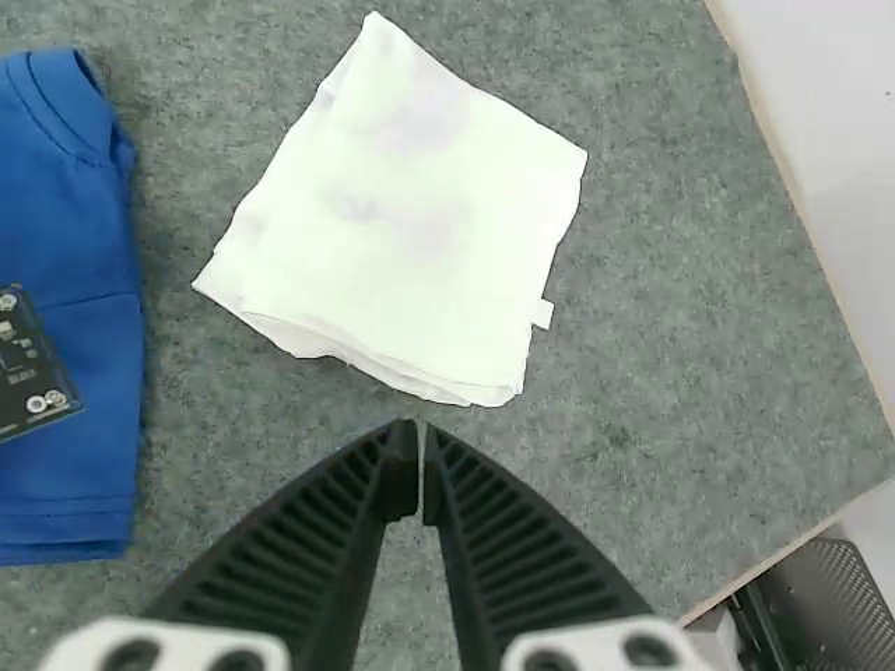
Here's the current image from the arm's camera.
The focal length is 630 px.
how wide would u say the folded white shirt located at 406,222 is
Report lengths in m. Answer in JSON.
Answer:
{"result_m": 0.16}
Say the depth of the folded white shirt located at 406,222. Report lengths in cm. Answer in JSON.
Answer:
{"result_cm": 31}
